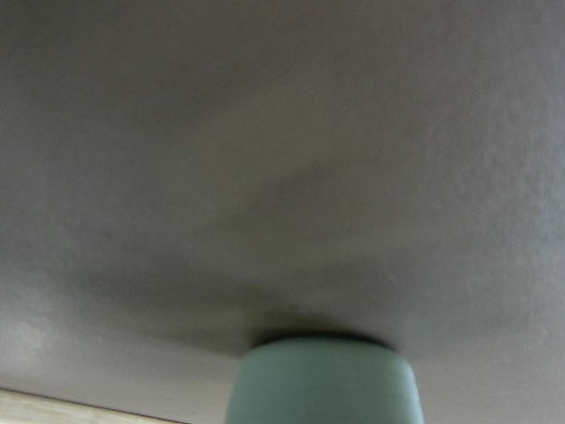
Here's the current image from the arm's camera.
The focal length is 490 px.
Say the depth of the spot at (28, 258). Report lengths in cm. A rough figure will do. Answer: 11cm.
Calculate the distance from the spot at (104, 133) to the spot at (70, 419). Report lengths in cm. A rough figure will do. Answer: 30cm.
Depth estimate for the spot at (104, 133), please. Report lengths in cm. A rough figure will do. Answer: 7cm.
